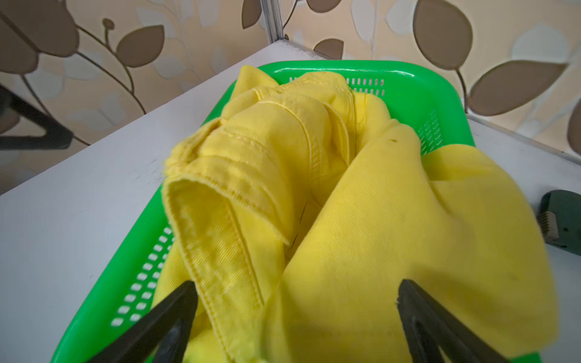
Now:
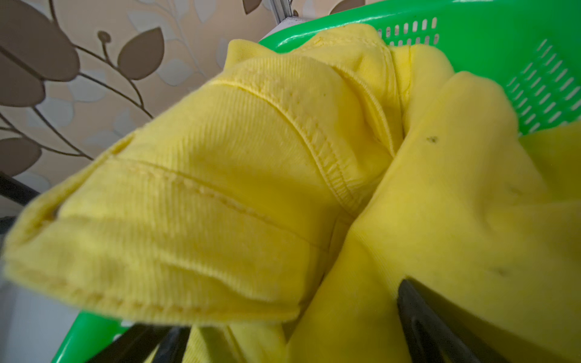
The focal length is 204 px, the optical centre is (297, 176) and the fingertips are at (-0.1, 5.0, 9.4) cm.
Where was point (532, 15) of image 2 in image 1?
[429, 93]
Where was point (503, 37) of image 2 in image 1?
[416, 101]
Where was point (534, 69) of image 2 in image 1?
[429, 124]
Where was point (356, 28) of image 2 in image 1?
[332, 76]
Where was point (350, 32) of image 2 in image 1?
[328, 78]
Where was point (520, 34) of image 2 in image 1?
[424, 102]
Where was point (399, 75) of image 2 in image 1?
[356, 112]
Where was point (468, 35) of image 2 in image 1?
[399, 95]
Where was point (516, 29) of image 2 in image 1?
[422, 99]
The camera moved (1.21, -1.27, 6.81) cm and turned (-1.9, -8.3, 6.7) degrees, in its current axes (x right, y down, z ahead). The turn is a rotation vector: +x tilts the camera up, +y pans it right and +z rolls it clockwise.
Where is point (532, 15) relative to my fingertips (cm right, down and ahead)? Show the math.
In image 1: (429, 93)
Lens distortion: small
Corrected for the turn = (429, 93) rotated by (1.9, 8.3, -6.7) degrees = (465, 56)
Shift in x = 465 - 532 = -67 px
Pixels from centre = 465 - 297 = 168 px
Depth = (focal length * move right - pixels from centre * move ahead) / shift = (204 * 1.21 - 168 * 6.81) / (-67) = (246.84 - 1144.08) / (-67) = -897.24 / (-67) = 13.4 cm
Right of the camera: about 15.5 cm
Down from the camera: about -10.0 cm
From the fingertips = (right, down, depth) - fingertips = (15.5, -10.0, 13.4) - (-0.1, 5.0, 9.4) = (15.6, -15.0, 4.0) cm
Between the fingers? no
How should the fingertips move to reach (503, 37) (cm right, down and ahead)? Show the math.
In image 1: (416, 101)
Lens distortion: small
Corrected for the turn = (416, 101) rotated by (1.9, 8.3, -6.7) degrees = (450, 68)
Shift in x = 450 - 503 = -53 px
Pixels from centre = 450 - 297 = 153 px
Depth = (focal length * move right - pixels from centre * move ahead) / shift = (204 * 1.21 - 153 * 6.81) / (-53) = (246.84 - 1041.93) / (-53) = -795.09 / (-53) = 15.0 cm
Right of the camera: about 15.2 cm
Down from the camera: about -9.7 cm
From the fingertips = (right, down, depth) - fingertips = (15.2, -9.7, 15.0) - (-0.1, 5.0, 9.4) = (15.3, -14.7, 5.6) cm
Between the fingers? no
